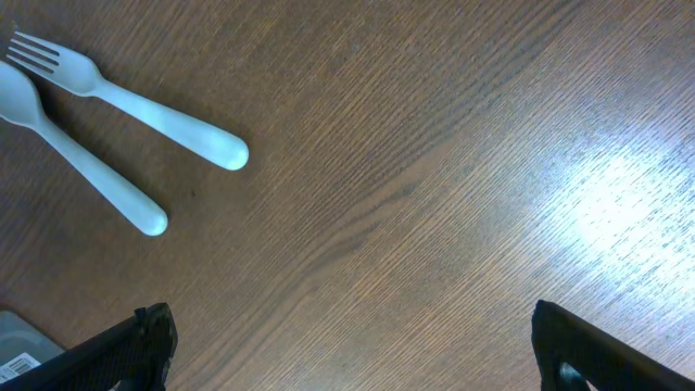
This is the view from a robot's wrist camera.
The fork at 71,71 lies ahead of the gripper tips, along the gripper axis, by 163 mm.
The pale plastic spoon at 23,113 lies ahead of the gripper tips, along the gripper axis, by 157 mm.
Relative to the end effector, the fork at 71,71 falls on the left.
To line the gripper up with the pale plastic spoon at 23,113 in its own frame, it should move 212 mm to the left and 24 mm up.
